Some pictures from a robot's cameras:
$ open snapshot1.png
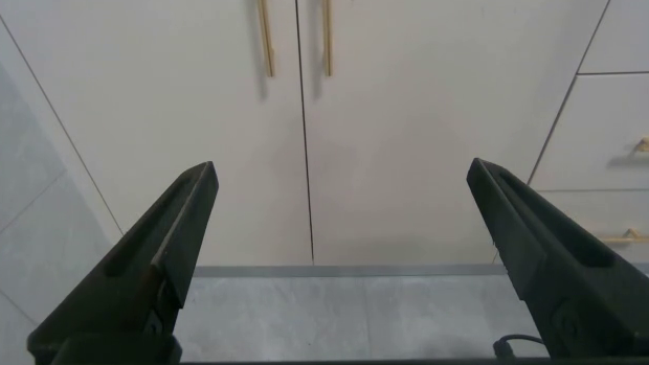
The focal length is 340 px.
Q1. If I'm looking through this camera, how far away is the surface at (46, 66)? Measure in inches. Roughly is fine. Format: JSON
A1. {"result_in": 19}

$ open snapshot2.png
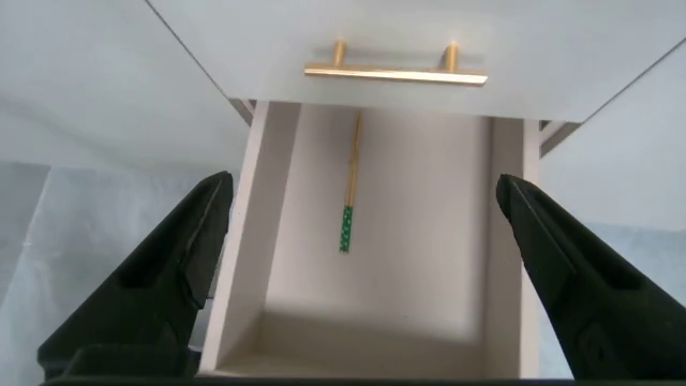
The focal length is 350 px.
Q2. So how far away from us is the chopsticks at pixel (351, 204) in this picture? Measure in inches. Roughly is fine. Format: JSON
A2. {"result_in": 21}

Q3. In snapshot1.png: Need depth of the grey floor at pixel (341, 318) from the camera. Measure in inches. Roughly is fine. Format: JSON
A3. {"result_in": 31}

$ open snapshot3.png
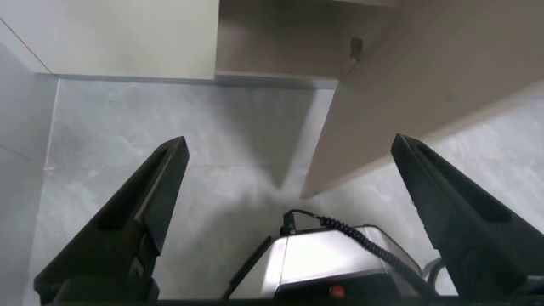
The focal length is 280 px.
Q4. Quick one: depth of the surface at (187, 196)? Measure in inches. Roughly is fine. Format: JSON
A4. {"result_in": 30}

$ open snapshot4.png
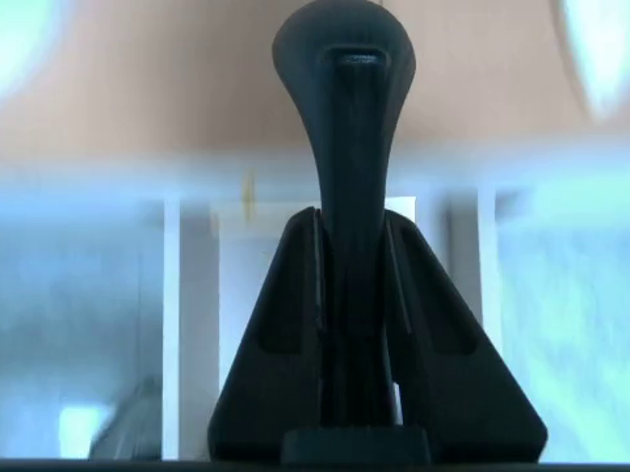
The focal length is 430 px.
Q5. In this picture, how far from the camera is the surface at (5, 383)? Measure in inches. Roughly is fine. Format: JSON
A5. {"result_in": 40}

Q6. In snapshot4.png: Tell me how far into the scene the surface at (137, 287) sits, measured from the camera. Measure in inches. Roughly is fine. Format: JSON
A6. {"result_in": 39}

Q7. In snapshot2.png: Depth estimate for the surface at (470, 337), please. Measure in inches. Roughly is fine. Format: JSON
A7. {"result_in": 19}

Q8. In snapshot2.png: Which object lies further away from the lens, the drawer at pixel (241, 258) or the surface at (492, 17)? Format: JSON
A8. {"result": "drawer at pixel (241, 258)"}

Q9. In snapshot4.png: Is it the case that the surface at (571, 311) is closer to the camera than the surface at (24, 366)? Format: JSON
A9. {"result": true}

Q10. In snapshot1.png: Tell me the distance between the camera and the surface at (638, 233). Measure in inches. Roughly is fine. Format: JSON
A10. {"result_in": 29}

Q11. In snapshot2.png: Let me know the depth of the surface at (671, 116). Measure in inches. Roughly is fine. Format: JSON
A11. {"result_in": 13}

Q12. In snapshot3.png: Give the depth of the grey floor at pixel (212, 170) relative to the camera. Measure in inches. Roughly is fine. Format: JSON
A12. {"result_in": 32}

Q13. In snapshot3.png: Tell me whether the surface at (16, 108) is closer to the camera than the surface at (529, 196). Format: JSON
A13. {"result": true}

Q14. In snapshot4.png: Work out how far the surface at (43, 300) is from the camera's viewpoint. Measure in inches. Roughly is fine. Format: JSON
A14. {"result_in": 40}

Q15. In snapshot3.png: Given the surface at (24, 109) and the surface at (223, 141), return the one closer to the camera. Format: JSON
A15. {"result": "surface at (24, 109)"}

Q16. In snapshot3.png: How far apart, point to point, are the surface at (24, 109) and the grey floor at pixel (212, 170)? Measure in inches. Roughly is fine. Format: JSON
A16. {"result_in": 18}

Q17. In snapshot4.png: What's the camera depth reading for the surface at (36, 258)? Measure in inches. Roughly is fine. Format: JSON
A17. {"result_in": 41}

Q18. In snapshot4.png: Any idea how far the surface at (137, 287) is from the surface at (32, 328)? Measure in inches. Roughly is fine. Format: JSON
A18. {"result_in": 11}

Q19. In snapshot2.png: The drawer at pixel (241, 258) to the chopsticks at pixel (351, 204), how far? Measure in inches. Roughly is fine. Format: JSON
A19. {"result_in": 7}

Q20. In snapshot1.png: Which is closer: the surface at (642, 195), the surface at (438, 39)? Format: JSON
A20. {"result": "surface at (438, 39)"}

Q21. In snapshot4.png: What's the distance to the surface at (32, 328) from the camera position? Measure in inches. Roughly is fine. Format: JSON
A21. {"result_in": 40}

